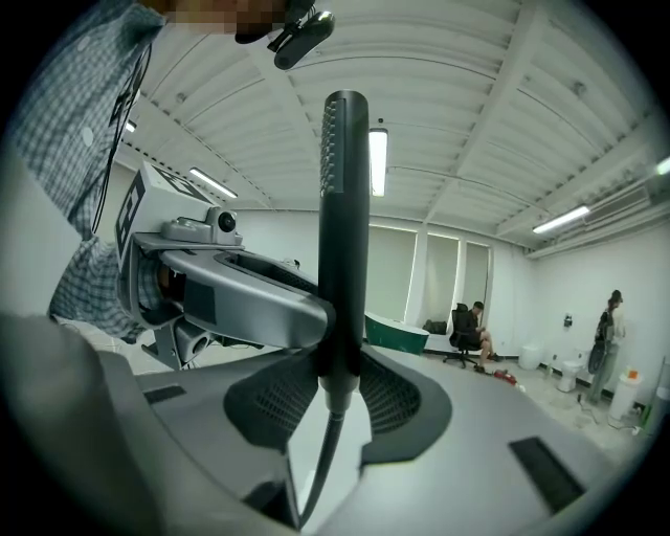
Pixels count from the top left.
the surface at 398,271 distance from lens ... 3.48 m
the surface at 448,258 distance from viewpoint ... 3.24 m
distance from camera to the surface at 292,165 ... 2.53 m
